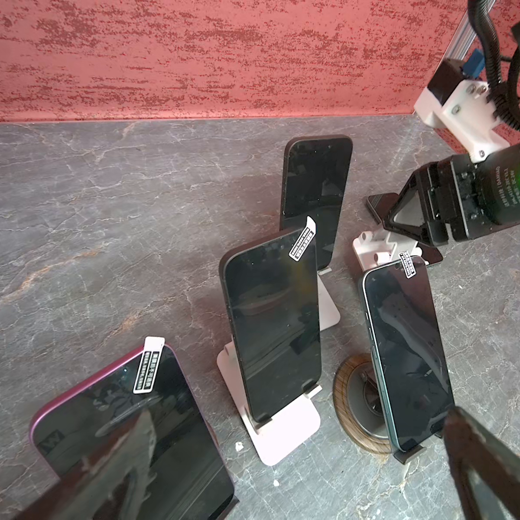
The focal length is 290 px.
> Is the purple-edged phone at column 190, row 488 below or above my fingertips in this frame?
below
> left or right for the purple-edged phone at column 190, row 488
left
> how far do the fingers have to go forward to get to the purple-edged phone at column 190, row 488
53 mm
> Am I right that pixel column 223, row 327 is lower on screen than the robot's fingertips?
no
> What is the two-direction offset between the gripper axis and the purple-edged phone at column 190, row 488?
left: 72 mm, down: 134 mm
